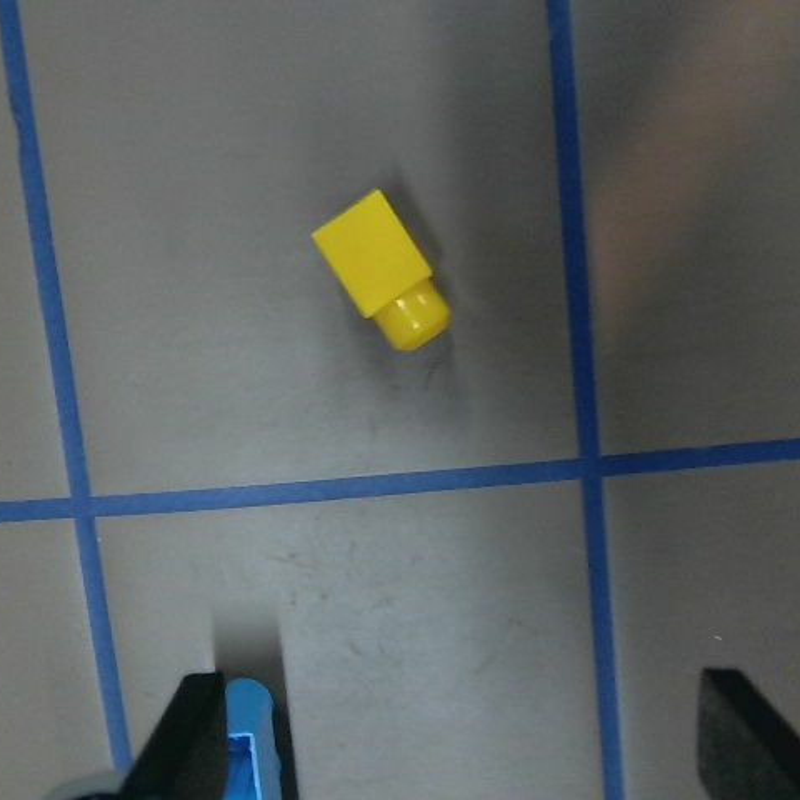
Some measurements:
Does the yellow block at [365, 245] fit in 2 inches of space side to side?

Yes.

